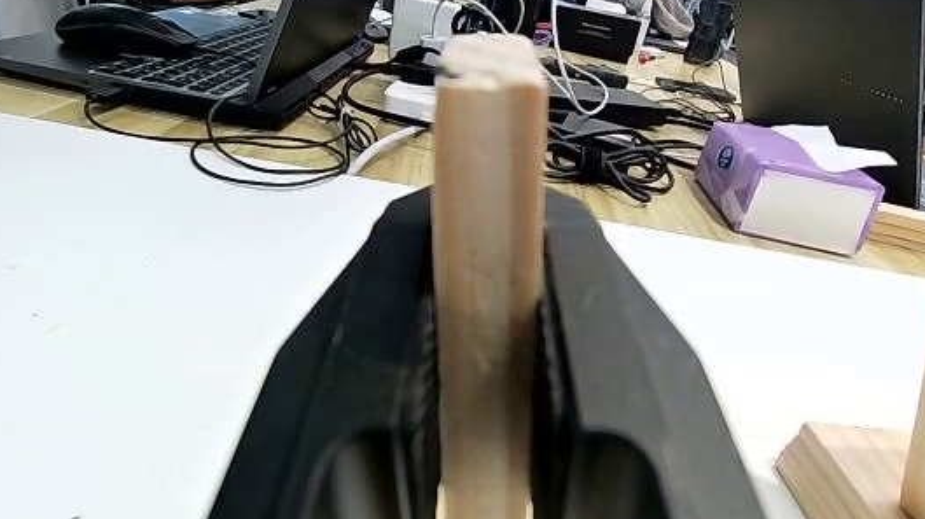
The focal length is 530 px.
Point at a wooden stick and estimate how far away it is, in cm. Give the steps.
Position in the image: (486, 275)
Edges: (436, 311), (536, 313)
Apparent span = √((536 - 436)² + (313 - 311)²) = 100 px
Physical span ≈ 1.2 cm
Distance from the camera = focal length × physical span / apparent span = 530 × 1.2 / 100 = 6.4 cm
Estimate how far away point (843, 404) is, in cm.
25.2
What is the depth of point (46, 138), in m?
0.341
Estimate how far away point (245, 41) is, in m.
0.638
